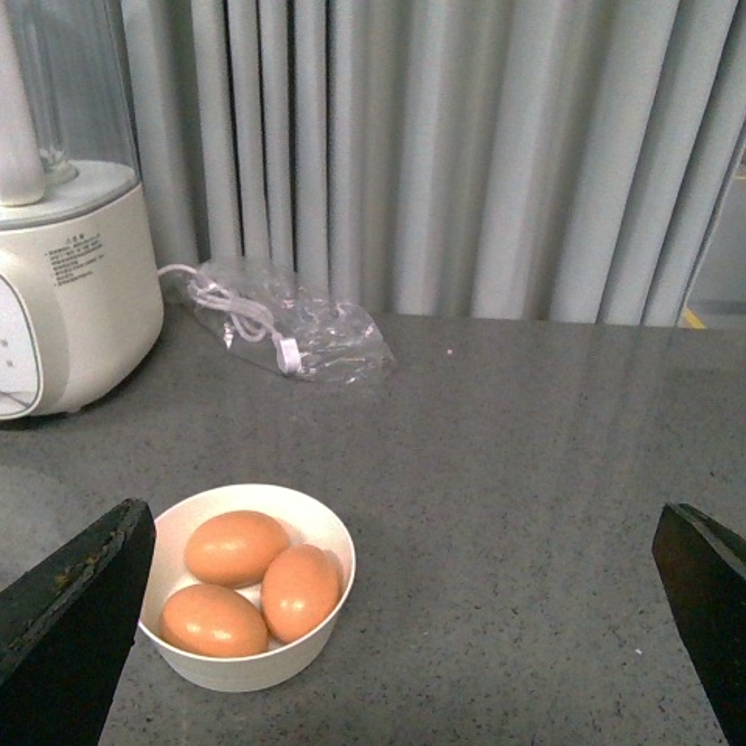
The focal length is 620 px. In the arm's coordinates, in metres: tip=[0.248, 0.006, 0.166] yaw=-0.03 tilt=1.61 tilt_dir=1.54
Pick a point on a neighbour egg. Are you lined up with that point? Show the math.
Neighbour egg: at (209, 620)
Spot straight below the gripper: below the image
Offset right in the image ≈ -0.076 m
Offset up in the image ≈ 0.131 m
Image right, in the arm's axes = (cos(yaw), sin(yaw)) = (cos(-0.03), sin(-0.03)) = (1.000, -0.030)
Image up, in the arm's axes = (-sin(yaw), cos(yaw)) = (0.030, 1.000)
Move = offset right × image right + offset up × image up = -0.076 × (1.000, -0.030) + 0.131 × (0.030, 1.000) = (-0.072, 0.133) m
Goal = tip + move = (0.248, 0.006) + (-0.072, 0.133) = (0.176, 0.139) m
Distance to move = √((-0.072)² + 0.133²) = 0.151 m
Lined up (within 0.02 m)? 0.151 ≥ 0.02, so no
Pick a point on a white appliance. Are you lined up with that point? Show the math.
White appliance: at (5, 299)
Spot straight below the gripper: below the image
Offset right in the image ≈ -0.243 m
Offset up in the image ≈ 0.320 m
Image right, in the arm's axes = (cos(yaw), sin(yaw)) = (cos(-0.03), sin(-0.03)) = (1.000, -0.030)
Image up, in the arm's axes = (-sin(yaw), cos(yaw)) = (0.030, 1.000)
Move = offset right × image right + offset up × image up = -0.243 × (1.000, -0.030) + 0.320 × (0.030, 1.000) = (-0.233, 0.327) m
Goal = tip + move = (0.248, 0.006) + (-0.233, 0.327) = (0.015, 0.333) m
Distance to move = √((-0.233)² + 0.327²) = 0.402 m
Lined up (within 0.02 m)? 0.402 ≥ 0.02, so no
